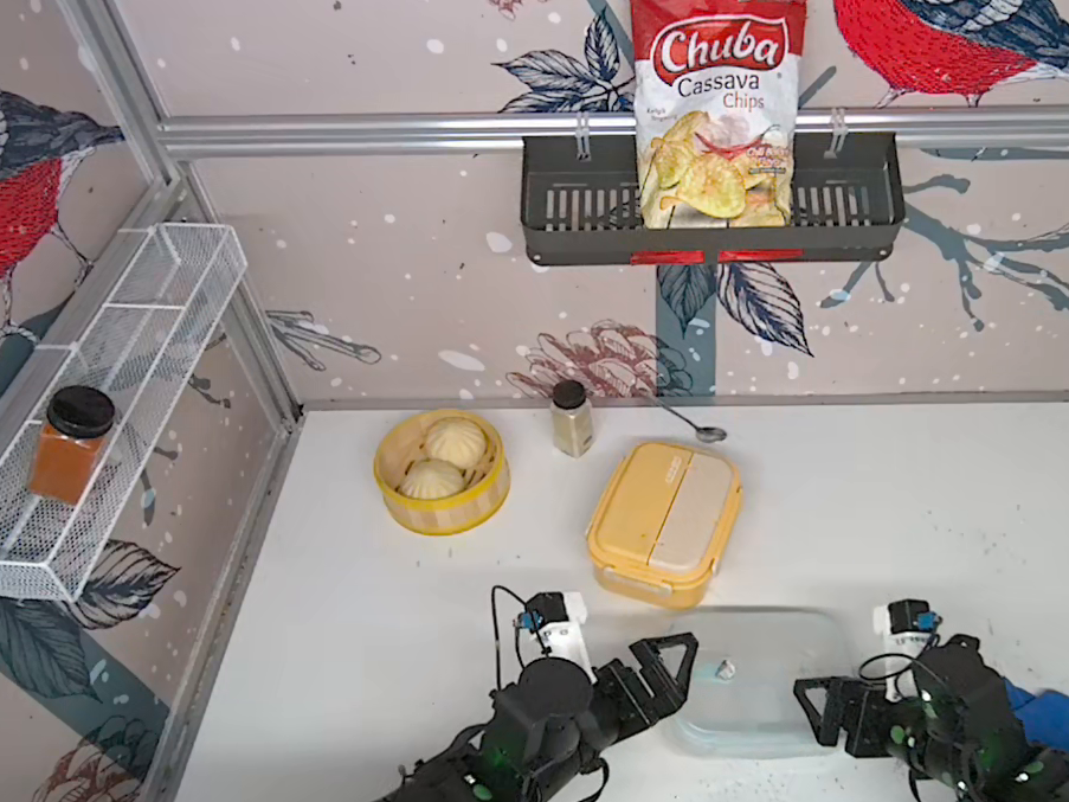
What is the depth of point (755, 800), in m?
0.877
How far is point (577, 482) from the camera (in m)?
1.150
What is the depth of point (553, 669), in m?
0.663
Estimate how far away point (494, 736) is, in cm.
64.6
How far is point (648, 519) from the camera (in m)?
0.997
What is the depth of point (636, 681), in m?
0.858
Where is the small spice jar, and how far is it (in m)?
(571, 410), 1.110 m
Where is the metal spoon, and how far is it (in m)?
(708, 432), 1.182 m
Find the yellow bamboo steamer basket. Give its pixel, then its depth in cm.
(437, 472), 108.0 cm
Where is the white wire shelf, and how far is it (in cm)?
(91, 404), 68.0 cm
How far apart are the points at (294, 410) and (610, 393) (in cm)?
46.5
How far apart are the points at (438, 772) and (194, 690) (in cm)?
52.8
